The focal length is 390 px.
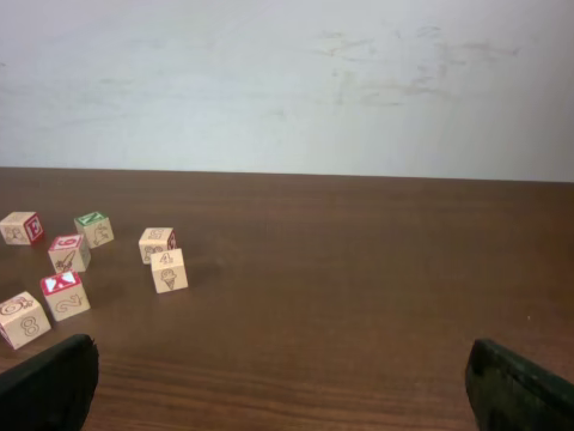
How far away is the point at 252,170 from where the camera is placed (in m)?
0.649

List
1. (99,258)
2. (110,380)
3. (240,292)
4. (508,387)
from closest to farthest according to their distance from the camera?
(508,387) < (110,380) < (240,292) < (99,258)

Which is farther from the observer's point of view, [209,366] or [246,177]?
[246,177]

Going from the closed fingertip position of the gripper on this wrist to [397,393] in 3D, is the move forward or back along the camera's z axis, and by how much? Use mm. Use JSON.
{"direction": "forward", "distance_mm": 188}

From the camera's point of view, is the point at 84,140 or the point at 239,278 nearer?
the point at 239,278

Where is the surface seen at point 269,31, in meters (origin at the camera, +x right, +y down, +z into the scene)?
(-0.024, -0.256, 0.539)

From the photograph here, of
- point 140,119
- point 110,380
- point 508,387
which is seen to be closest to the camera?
point 508,387

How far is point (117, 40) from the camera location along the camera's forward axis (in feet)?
1.856

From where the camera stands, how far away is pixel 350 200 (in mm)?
553

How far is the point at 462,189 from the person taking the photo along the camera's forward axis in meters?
0.579

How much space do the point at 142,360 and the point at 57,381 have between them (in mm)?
254

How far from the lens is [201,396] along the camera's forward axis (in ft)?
0.918

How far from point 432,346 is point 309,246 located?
17.9 cm

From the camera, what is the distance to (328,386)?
288 mm

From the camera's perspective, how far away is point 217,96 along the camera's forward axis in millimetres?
593

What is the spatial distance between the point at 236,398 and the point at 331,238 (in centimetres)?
23.2

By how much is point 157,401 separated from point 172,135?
45.4 centimetres

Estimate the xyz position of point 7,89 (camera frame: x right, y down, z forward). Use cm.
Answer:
(-45.9, -20.7, 62.2)

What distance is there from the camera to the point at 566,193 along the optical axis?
56.5 cm

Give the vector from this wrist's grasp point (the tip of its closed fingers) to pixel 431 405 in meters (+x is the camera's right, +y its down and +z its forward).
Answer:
(0.103, 0.099, 0.179)

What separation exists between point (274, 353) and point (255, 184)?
0.332 meters

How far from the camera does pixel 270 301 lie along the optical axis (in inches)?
14.59

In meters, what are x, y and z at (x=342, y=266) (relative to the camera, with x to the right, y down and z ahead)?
(0.059, 0.054, 0.418)

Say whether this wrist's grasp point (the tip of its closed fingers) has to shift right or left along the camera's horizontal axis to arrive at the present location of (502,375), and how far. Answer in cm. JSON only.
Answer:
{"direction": "right", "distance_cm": 4.7}

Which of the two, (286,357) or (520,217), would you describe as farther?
(520,217)

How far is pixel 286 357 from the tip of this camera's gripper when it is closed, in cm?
23.1

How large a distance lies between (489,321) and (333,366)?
0.496ft
